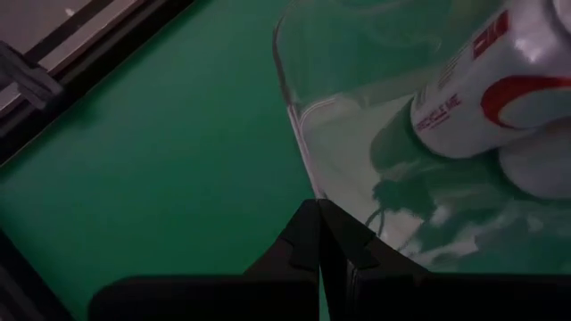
Pixel x=167, y=176 is less than 500 millimetres from camera, true? -> Yep
At what distance from the camera does pixel x=289, y=149 appear? Tell me briefly. -> 243 millimetres or so.
Determine the distance from pixel x=167, y=176 to pixel x=289, y=149. Tell me briefly. -> About 104 millimetres, straight-line.
what is distance between pixel x=490, y=226 and pixel x=114, y=191
Tell me briefly. -> 302 millimetres or so.
Guess how far pixel x=77, y=291 is from the lens. Tell me briefly. -> Roughly 219 millimetres from the viewpoint.
If you measured straight from pixel x=150, y=191 to pixel x=429, y=219 with a ruler, what would you get? Tell me briefly. -> roughly 225 millimetres
